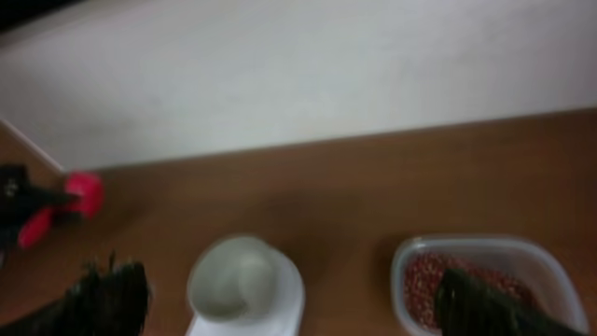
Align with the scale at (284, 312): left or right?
Left.
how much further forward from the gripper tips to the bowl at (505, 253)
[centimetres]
19.3cm.
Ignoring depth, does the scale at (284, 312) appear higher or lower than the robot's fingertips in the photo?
Lower.
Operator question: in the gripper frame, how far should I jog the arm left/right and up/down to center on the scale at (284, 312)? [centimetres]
1.5cm left, 25.8cm down.
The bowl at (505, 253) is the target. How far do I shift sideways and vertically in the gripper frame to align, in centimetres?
23.1cm right, 15.4cm down.
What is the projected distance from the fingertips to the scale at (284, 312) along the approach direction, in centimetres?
20.2cm.
